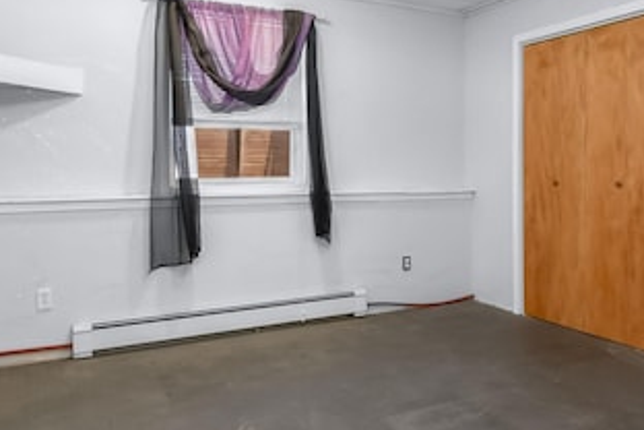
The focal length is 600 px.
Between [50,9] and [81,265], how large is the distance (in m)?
1.58

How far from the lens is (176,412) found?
10.3 ft

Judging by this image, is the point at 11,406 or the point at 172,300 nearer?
the point at 11,406

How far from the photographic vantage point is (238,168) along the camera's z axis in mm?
4473

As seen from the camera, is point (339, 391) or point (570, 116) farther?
point (570, 116)

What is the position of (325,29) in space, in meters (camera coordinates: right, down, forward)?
(0.05, -1.42, 4.61)

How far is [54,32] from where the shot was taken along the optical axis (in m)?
3.98

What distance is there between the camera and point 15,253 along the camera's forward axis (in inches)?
156

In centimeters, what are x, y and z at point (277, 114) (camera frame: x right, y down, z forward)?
(-29, -75, 452)

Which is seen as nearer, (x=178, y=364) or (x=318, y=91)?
(x=178, y=364)

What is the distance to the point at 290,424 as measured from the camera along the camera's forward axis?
114 inches

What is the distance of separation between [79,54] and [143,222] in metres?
1.12

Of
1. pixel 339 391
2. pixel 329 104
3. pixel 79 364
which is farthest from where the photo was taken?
pixel 329 104

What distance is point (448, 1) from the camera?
466 cm

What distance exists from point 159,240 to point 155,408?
1.26m

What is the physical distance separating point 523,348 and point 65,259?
2.90 meters

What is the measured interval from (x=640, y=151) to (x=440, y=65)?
2018 mm

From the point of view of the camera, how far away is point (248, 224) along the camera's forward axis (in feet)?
14.6

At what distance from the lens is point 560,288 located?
419 centimetres

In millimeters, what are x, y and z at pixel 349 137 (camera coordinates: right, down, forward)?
(247, -619, 4760)

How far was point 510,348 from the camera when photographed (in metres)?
3.79

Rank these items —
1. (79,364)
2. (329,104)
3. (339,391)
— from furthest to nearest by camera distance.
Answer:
(329,104) > (79,364) > (339,391)

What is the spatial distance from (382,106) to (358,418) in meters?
2.69
